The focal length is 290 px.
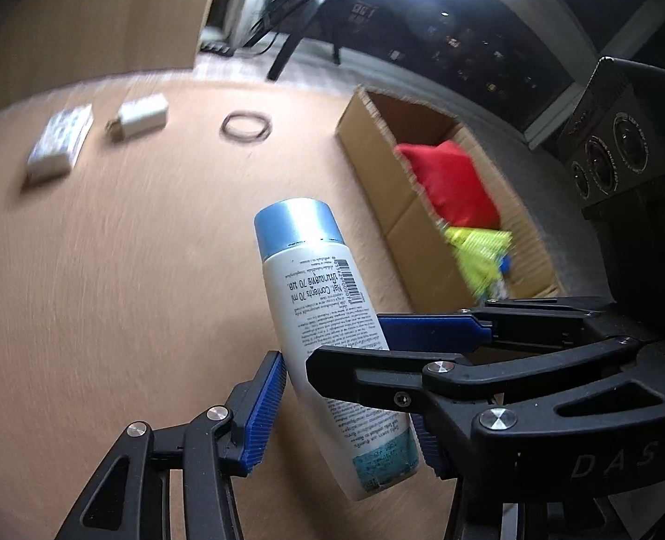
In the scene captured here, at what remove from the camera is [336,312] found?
114 mm

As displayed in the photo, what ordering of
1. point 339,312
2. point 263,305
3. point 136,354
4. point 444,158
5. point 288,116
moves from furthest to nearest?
1. point 288,116
2. point 444,158
3. point 263,305
4. point 136,354
5. point 339,312

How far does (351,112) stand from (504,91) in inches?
25.49

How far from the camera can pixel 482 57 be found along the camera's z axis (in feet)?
1.56

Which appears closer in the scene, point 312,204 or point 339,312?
point 339,312

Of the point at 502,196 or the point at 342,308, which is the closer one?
the point at 342,308

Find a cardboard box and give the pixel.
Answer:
(388, 188)

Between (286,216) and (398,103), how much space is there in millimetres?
256

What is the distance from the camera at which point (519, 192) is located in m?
0.47

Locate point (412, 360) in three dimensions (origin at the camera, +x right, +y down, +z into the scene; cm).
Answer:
(2.2, 2.5, 7.4)

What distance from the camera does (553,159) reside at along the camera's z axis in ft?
2.79

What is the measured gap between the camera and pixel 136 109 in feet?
0.65

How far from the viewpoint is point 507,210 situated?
0.29 metres

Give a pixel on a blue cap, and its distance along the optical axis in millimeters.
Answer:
(298, 227), 130 millimeters

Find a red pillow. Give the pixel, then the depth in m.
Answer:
[453,179], 0.267 m

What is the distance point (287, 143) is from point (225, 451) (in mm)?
276

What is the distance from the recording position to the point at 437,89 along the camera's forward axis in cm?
55.2

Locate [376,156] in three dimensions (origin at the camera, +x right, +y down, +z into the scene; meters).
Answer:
(0.038, -0.099, 0.234)

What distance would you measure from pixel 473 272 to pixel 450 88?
60.9 cm

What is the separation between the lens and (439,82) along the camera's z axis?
552 millimetres
